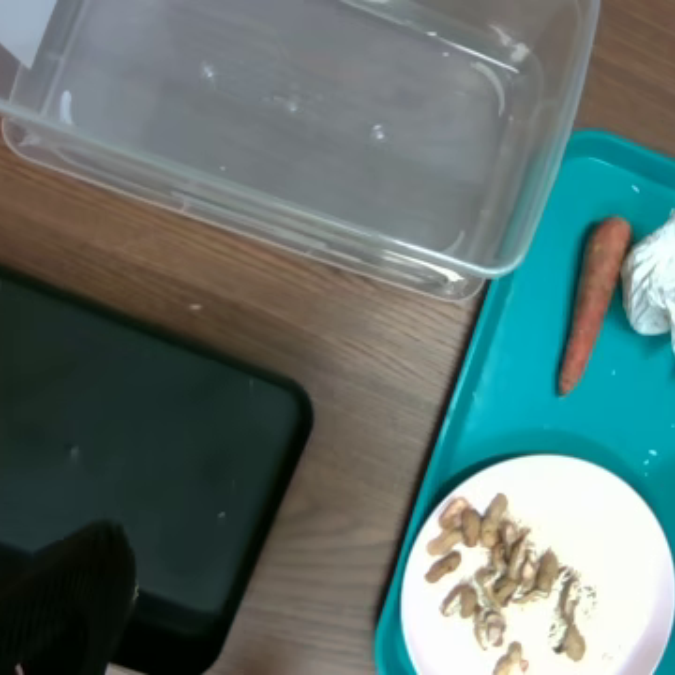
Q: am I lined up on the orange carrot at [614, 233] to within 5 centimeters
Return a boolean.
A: False
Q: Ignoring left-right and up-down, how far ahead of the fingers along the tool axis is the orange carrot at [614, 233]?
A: 32.9 centimeters.
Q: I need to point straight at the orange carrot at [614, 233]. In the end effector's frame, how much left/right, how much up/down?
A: 12.7 centimeters to the right, 4.4 centimeters down.
